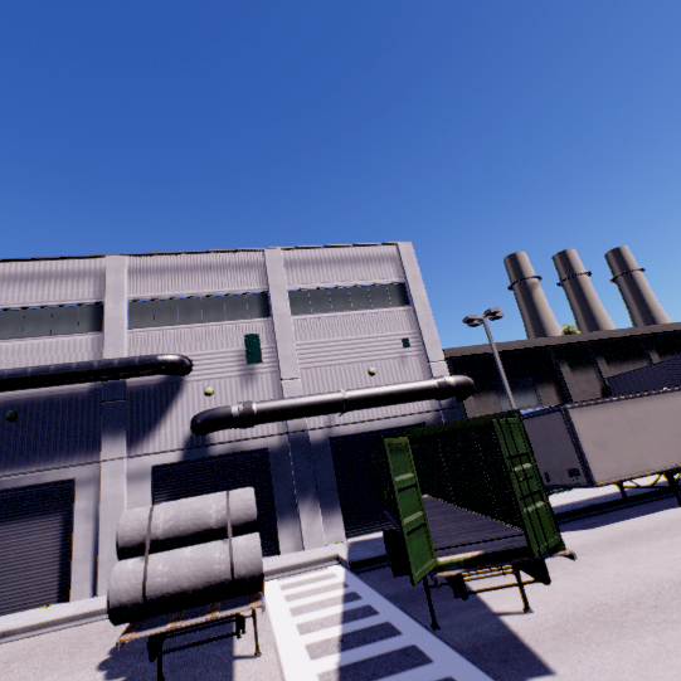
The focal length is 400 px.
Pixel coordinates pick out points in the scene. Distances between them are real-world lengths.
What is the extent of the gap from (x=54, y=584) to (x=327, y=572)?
35.2 feet

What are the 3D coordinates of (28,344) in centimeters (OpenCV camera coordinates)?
(-1425, 16, 1772)

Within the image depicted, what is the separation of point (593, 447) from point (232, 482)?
14374 mm

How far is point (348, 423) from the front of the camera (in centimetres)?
1976

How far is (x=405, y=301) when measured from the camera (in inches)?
917

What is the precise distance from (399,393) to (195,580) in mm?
14139

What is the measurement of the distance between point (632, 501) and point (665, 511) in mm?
2376

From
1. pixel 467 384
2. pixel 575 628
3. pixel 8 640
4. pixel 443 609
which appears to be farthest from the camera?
pixel 467 384

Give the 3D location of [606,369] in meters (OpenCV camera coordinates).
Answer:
(23.51, 2.48, 37.18)

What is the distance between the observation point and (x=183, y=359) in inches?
725

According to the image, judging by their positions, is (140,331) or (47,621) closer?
(47,621)

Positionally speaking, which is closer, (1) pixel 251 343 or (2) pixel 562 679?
(2) pixel 562 679

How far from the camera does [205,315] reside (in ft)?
66.4

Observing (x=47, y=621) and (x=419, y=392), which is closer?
(x=47, y=621)

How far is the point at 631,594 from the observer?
847 centimetres

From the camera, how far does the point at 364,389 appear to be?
63.4ft

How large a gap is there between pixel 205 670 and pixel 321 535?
10.1m

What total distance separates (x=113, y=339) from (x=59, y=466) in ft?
18.9

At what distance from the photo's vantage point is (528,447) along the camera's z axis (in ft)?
22.7

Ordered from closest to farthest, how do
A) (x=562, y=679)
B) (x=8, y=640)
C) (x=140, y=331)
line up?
(x=562, y=679)
(x=8, y=640)
(x=140, y=331)

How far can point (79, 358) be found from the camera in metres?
18.1

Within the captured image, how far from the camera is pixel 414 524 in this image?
6187mm

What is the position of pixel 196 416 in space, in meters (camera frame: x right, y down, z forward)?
(-6.42, 3.34, 17.86)
